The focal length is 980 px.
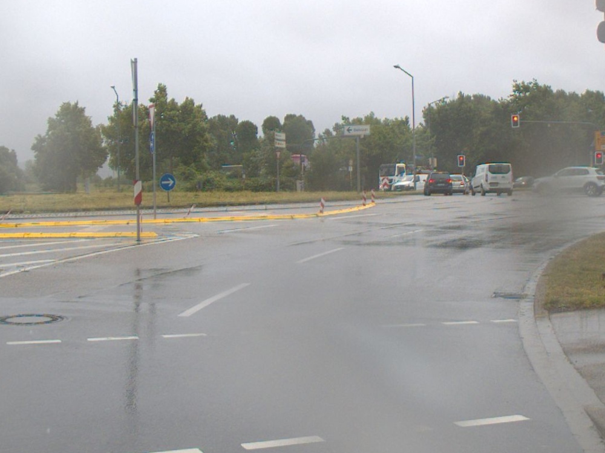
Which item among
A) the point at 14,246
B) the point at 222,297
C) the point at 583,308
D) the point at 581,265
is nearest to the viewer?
the point at 583,308

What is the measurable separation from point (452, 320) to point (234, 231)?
44.0 ft

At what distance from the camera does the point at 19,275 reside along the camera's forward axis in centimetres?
1440

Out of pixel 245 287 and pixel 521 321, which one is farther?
pixel 245 287

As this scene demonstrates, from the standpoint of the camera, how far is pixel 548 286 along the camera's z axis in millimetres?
11751

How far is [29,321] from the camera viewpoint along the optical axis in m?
9.74

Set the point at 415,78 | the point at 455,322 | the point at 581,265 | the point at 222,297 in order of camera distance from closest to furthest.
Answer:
the point at 455,322 → the point at 222,297 → the point at 581,265 → the point at 415,78

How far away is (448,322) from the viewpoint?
10.1 meters

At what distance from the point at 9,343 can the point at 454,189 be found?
2683 inches

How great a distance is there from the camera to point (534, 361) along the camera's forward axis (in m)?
8.18

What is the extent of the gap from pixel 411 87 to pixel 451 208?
42.6 feet

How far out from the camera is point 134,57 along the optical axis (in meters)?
20.5

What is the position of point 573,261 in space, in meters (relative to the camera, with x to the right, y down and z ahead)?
(4.09, 0.51, 14.76)

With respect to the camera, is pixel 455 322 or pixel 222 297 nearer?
pixel 455 322

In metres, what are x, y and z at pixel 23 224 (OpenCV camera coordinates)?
(-7.43, -0.06, 26.08)

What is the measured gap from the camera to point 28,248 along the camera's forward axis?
18.7m

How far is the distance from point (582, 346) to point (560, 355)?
599 millimetres

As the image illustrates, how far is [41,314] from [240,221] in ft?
58.9

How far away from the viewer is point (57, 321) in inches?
396

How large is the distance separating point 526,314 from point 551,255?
267 inches

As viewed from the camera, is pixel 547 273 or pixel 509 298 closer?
pixel 509 298

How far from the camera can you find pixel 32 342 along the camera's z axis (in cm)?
868

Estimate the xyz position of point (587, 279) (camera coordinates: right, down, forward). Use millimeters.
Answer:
(3698, 660, 12693)
